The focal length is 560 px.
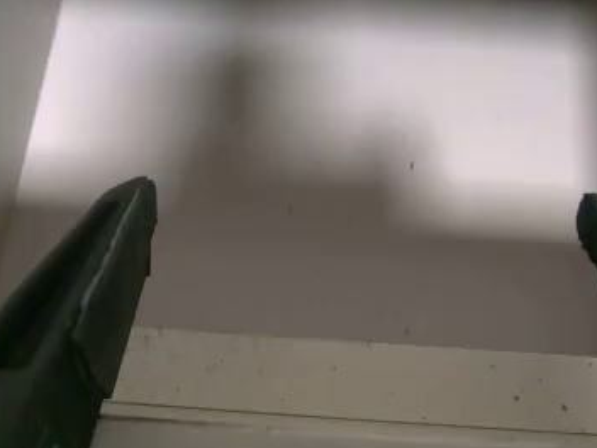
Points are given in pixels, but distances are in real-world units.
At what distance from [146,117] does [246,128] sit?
0.052m

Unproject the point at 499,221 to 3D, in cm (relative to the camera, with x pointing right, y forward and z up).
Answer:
(10.2, 27.5, 0.1)

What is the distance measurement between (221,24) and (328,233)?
0.125m

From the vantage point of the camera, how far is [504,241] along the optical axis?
0.273 metres

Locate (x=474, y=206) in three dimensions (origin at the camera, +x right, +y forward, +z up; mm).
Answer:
(89, 276, 9)

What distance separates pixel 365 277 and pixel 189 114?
0.122 m

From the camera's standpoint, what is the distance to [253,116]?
286 mm

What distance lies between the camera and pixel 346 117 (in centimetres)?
28.4

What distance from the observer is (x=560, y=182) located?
278mm

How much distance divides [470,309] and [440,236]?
39 mm

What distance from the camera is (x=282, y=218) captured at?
278 millimetres

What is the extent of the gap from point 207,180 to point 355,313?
0.099 meters

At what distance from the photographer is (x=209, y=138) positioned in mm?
286

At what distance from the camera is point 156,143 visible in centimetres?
28.7

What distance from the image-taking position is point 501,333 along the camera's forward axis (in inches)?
10.48

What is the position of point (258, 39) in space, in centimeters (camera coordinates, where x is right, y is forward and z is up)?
(-2.1, 29.2, 9.7)

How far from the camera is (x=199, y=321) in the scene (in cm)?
27.2

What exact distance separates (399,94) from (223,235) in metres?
0.116
